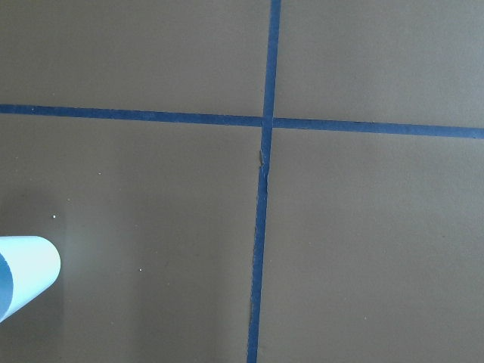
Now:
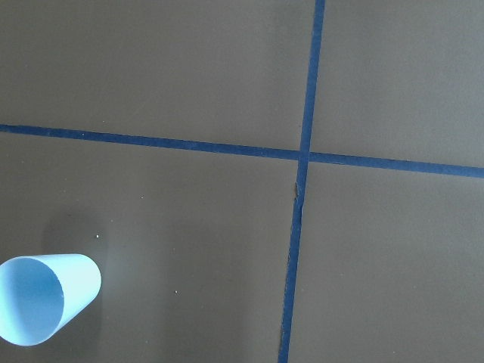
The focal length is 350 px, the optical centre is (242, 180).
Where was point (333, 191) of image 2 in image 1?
[298, 158]
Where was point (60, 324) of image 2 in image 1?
[11, 310]
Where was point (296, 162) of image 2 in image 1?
[260, 128]
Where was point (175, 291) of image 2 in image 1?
[140, 269]
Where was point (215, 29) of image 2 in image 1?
out of view
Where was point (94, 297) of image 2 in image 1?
[54, 280]
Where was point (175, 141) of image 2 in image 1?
[131, 112]
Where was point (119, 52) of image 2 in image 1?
[66, 18]
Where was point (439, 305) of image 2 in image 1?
[409, 269]
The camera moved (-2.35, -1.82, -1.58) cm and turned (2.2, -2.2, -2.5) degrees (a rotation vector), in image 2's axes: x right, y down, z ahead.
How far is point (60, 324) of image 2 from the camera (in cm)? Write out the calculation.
Match in image 1: (11, 310)
Lens distortion: small
Without the rotation = (11, 310) rotated by (-2.2, 2.2, 2.5) degrees = (21, 312)
Parallax in x = 21 - 60 = -39 px
Pixels from centre = 21 - 242 = -221 px
Depth = (focal length * move right - pixels from centre * move ahead) / parallax = (350 * (-2.35) - (-221) * (-1.58)) / (-39) = (-822.5 - 349.18) / (-39) = -1171.68 / (-39) = 30.0 cm
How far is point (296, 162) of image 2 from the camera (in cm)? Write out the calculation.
Match in image 1: (260, 128)
Lens distortion: small
Without the rotation = (260, 128) rotated by (-2.2, 2.2, 2.5) degrees = (275, 143)
Parallax in x = 275 - 296 = -21 px
Pixels from centre = 275 - 242 = 33 px
Depth = (focal length * move right - pixels from centre * move ahead) / parallax = (350 * (-2.35) - 33 * (-1.58)) / (-21) = (-822.5 - (-52.14)) / (-21) = -770.36 / (-21) = 36.7 cm
